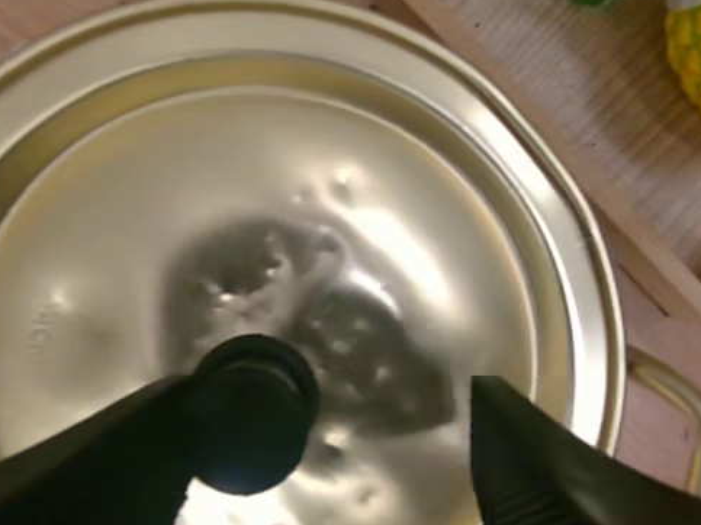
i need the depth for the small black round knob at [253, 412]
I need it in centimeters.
The depth is 10cm.
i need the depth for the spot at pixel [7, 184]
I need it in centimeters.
The depth is 12cm.
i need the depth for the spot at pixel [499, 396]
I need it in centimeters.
The depth is 10cm.
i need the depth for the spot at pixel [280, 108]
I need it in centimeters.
The depth is 12cm.
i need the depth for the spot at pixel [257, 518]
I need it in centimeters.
The depth is 13cm.
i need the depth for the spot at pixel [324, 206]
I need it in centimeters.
The depth is 12cm.
